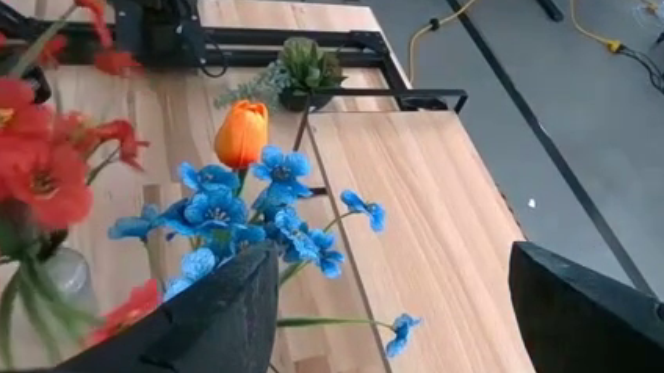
What is the separation between the fingertips and the blue blooms at [237, 221]?
A: 17 mm
B: 184 mm
C: 84 mm
D: 38 mm
B
